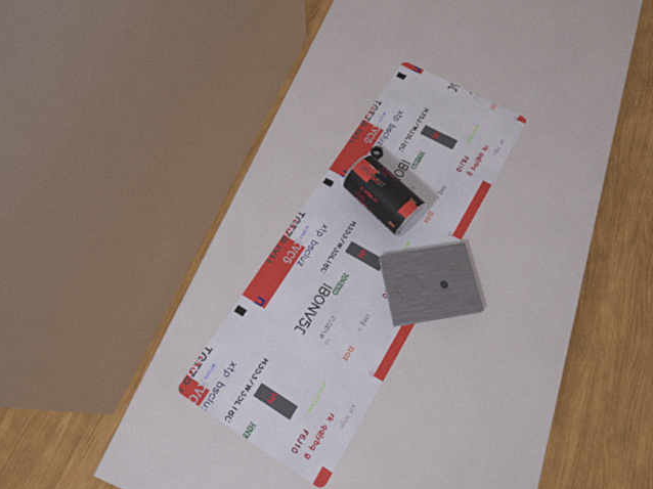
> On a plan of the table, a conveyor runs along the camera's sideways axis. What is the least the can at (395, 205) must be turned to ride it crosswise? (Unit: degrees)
Approximately 43°.
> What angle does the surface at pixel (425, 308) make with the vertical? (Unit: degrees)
Approximately 90°.
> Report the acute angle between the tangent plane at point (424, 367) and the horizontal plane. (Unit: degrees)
Approximately 0°.
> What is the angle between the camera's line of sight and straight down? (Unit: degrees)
Approximately 21°.
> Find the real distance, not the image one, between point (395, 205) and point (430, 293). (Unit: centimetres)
Approximately 14 centimeters.
